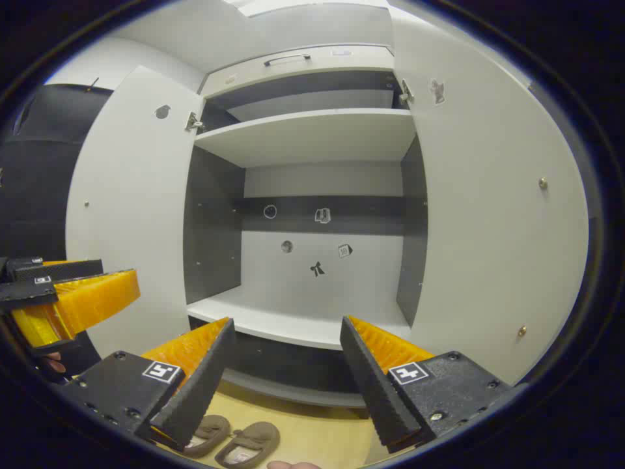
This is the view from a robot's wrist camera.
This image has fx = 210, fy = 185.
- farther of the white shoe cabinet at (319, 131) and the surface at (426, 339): The white shoe cabinet at (319, 131).
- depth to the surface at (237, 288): 59.7 centimeters.
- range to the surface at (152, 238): 30.8 centimeters.
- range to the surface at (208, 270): 48.6 centimeters.
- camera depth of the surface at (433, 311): 22.7 centimeters.
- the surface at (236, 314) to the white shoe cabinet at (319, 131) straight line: 46.6 centimeters.
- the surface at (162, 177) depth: 32.2 centimeters.
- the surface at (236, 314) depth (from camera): 39.0 centimeters.
